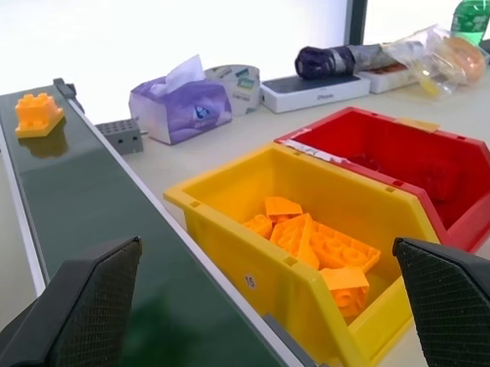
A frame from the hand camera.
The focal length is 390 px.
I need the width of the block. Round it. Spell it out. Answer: Five centimetres.
